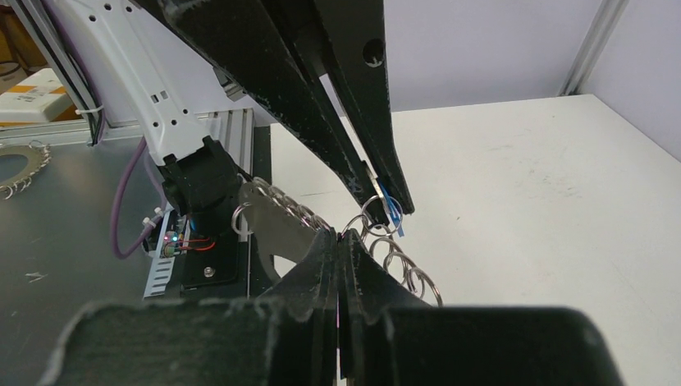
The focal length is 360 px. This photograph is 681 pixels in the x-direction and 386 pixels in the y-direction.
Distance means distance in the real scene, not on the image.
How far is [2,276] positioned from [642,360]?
31.26 inches

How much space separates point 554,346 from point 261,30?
0.095 m

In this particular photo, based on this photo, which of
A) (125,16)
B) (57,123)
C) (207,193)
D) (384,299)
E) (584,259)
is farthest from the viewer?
(57,123)

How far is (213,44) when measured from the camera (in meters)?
0.093

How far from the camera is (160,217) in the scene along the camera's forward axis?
53.1 cm

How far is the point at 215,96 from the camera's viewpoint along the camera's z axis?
2.391 feet

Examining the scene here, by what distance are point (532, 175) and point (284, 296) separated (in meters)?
0.619

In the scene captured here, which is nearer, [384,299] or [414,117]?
[384,299]

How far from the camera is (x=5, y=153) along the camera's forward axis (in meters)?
0.656

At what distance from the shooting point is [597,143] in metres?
0.654

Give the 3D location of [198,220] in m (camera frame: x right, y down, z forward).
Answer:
(-0.192, 0.037, 0.476)

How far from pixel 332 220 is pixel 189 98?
42.4cm

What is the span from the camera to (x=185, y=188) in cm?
42.5

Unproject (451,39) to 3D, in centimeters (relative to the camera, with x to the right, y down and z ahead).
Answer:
(22.0, -30.4, 69.6)

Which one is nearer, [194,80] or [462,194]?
[462,194]

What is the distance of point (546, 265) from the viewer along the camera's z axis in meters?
0.469

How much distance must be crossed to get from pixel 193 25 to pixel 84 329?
7.7 cm

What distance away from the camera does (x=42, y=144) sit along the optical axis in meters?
0.669

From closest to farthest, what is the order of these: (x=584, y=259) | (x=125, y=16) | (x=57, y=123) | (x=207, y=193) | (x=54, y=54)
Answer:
1. (x=125, y=16)
2. (x=207, y=193)
3. (x=584, y=259)
4. (x=54, y=54)
5. (x=57, y=123)

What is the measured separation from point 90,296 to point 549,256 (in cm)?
61.1

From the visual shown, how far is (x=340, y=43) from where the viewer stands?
0.108 metres

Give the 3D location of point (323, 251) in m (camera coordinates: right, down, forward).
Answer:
(-0.005, 0.019, 0.113)

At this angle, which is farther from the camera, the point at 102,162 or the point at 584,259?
the point at 102,162
